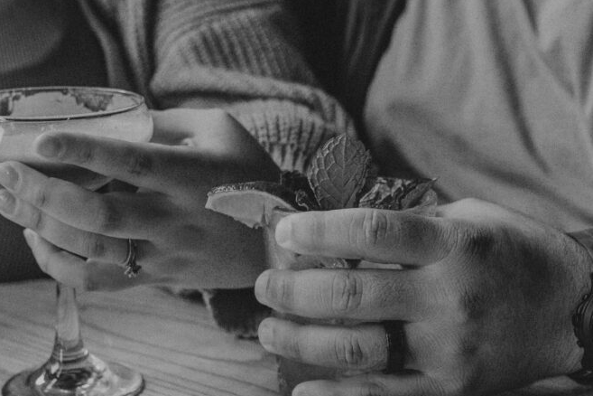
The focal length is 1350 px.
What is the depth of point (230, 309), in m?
0.737
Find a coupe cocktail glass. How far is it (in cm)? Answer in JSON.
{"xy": [14, 139], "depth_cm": 61.7}
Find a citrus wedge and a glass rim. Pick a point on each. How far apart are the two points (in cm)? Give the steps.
Citrus wedge: at (251, 202), depth ≈ 61.2 cm
Glass rim: at (47, 118), depth ≈ 61.3 cm
Gap across the image ≈ 10.0 cm
Depth gap = 61.3 − 61.2 = 0.1 cm
Straight-line distance = √(gap across the image² + depth gap²) = √(10.0² + 0.1²) = 10.0 cm
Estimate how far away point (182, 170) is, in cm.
67.8
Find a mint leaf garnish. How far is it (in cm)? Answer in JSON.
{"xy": [340, 173], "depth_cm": 61.3}
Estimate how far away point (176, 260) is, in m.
0.711
